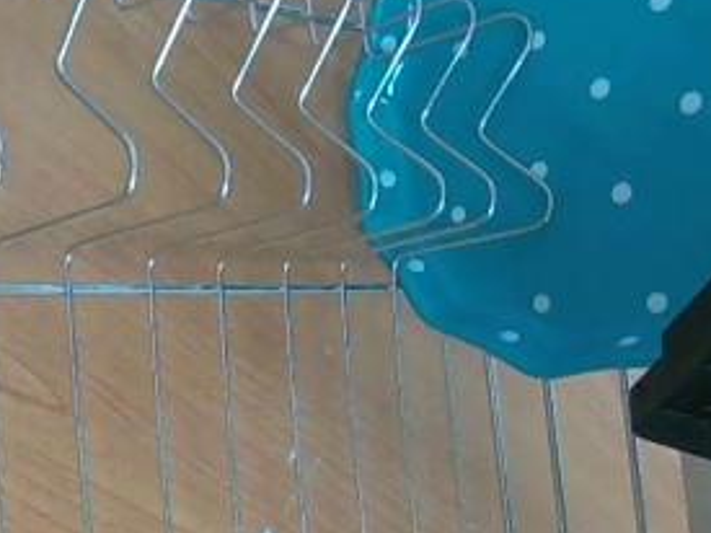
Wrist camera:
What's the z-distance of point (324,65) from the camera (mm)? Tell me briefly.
Somewhere near 449 millimetres.

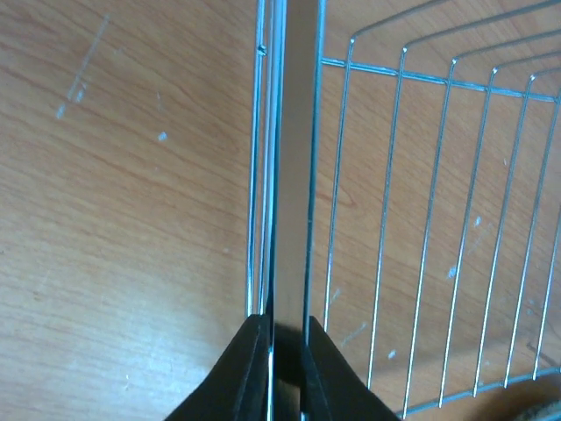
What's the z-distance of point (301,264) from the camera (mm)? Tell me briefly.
Somewhere near 75 millimetres.

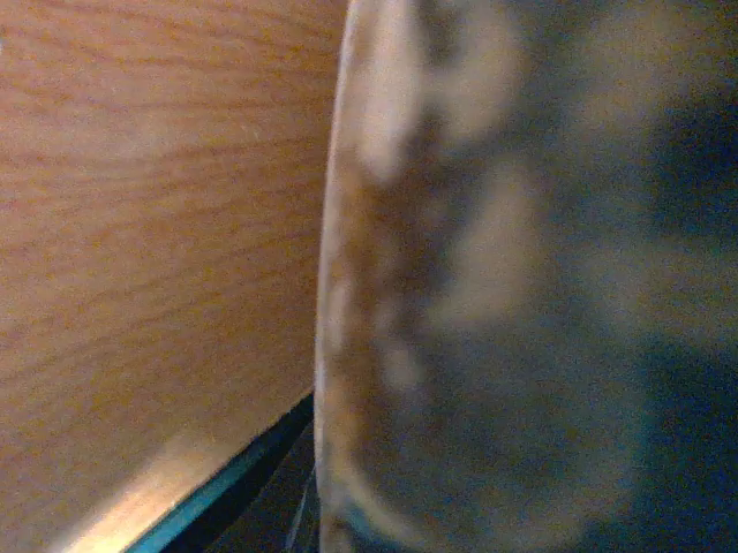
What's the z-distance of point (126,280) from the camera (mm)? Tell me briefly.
Somewhere near 87 millimetres.

